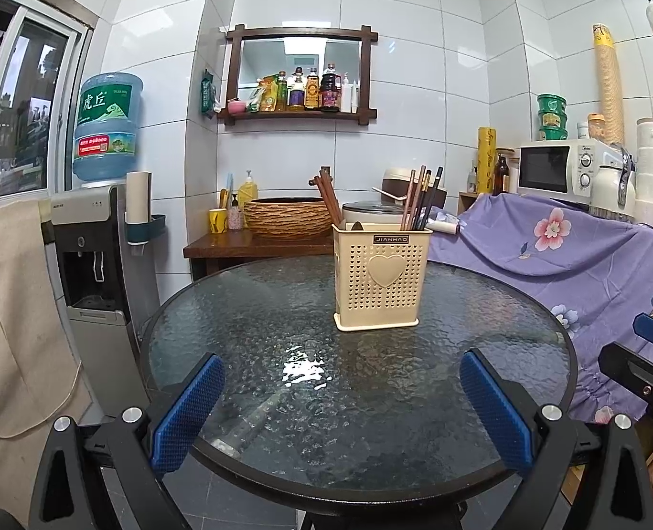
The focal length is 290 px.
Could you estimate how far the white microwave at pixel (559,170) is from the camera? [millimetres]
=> about 816 mm
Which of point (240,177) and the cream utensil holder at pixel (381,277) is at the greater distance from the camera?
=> point (240,177)
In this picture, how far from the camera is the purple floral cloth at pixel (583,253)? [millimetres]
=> about 621 mm
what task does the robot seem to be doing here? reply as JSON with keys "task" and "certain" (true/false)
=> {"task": "possibly handling the utensils or their holder on the table, nothing gripped yet", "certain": false}
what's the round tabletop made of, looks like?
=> textured glass
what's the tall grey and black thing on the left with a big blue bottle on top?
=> water dispenser
